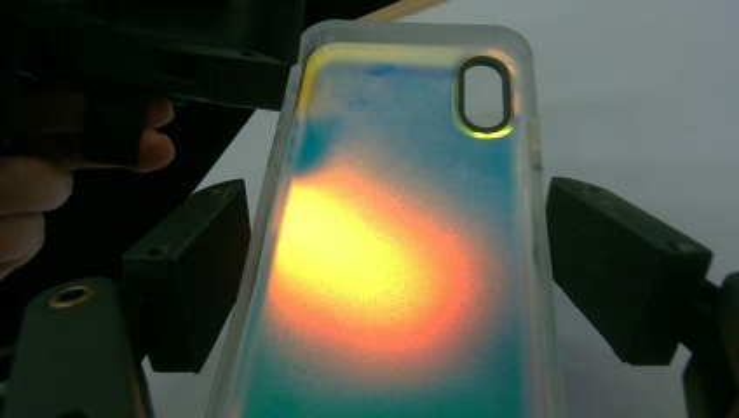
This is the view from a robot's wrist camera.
Question: Are the camera and the case @ x=393, y=262 separated by more than 10 centimetres?
Answer: no

Question: Pick the nearer of pixel x=169, y=270 and pixel x=401, y=44.
Answer: pixel x=169, y=270

Question: Say the depth of pixel x=229, y=199. Report lengths in centimetres. Just the number.
Answer: 7.6

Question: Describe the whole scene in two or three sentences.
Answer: A colourful phone case with a translucent rim lies on a pale surface between the dark jaws of a gripper. Part of a person's hand shows at the left edge, against a black background.

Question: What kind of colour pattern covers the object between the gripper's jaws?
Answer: It has a blurry gradient, with a glowing yellow and orange patch fading into blue and green.

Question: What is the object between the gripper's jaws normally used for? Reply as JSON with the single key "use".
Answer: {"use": "protecting a phone"}

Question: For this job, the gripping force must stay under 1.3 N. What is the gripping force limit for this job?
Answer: The gripping force must stay under 1.3 N.

